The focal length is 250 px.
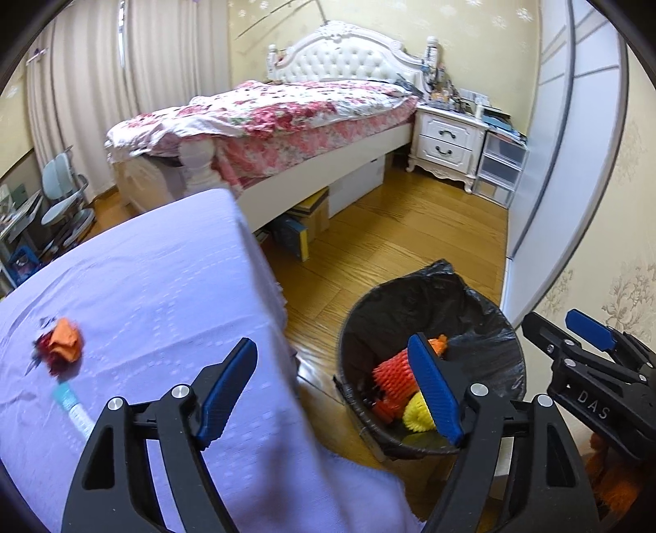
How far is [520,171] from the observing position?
1.283 m

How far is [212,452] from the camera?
0.353 ft

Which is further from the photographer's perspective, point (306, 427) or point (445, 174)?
point (445, 174)

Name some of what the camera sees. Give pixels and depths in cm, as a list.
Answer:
- bench (144, 279): 20.5 cm

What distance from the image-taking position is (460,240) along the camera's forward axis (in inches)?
48.19

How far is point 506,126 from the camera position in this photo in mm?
1207

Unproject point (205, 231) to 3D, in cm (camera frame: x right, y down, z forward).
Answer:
(-13.9, -5.0, 25.4)

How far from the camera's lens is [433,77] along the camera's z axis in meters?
1.433

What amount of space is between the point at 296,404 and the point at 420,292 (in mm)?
301

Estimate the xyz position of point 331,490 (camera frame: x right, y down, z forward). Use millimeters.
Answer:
(1, 115, 99)

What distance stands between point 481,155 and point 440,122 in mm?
377

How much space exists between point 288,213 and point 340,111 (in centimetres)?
49.1

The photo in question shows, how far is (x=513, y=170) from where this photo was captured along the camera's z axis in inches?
52.39

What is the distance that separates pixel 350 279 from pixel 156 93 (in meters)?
2.861

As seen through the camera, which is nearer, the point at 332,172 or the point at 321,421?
the point at 321,421

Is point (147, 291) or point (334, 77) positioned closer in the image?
point (147, 291)

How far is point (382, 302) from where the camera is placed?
14.60 inches

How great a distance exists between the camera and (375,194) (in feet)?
4.992
